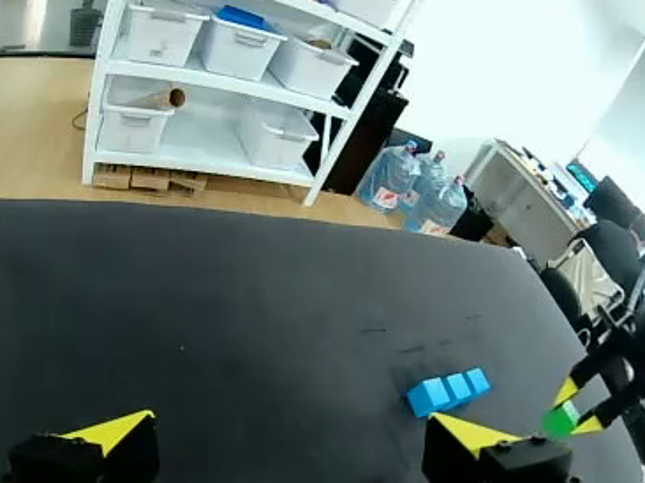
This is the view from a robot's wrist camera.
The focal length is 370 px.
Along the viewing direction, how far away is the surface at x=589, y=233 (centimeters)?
Approximately 166.4 centimeters.
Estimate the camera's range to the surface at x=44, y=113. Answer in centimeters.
Approximately 157.8 centimeters.
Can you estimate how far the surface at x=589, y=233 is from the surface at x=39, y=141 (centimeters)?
Approximately 290.1 centimeters.
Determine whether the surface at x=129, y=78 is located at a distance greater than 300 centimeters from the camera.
No.
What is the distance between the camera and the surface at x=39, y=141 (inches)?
Approximately 55.3 inches.
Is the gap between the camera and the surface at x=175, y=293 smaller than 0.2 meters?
No.
